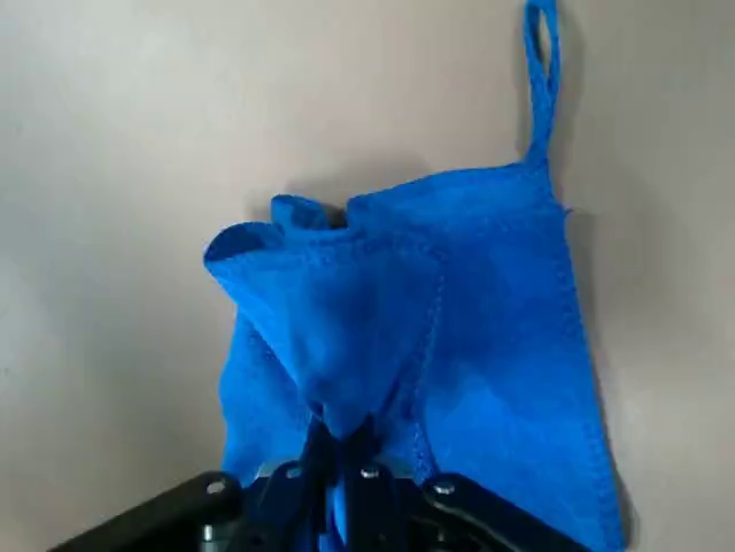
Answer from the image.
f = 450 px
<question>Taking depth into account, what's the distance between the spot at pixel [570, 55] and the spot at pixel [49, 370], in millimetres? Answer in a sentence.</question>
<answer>The distance is about 281 millimetres.</answer>
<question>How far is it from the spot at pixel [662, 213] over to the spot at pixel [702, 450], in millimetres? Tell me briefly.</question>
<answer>About 77 millimetres, straight-line.</answer>
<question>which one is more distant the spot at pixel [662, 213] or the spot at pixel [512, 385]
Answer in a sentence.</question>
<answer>The spot at pixel [512, 385] is deeper.</answer>
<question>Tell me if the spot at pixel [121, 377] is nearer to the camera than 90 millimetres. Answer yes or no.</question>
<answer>no</answer>
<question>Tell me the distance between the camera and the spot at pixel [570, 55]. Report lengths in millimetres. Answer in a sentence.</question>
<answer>The camera is 127 millimetres from the spot at pixel [570, 55].</answer>
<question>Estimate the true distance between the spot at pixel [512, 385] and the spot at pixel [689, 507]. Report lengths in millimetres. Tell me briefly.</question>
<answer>Approximately 70 millimetres.</answer>
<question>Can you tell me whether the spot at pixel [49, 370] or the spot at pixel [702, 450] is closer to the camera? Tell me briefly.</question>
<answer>The spot at pixel [702, 450].</answer>
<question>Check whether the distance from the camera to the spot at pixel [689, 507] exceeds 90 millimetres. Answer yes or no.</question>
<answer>yes</answer>
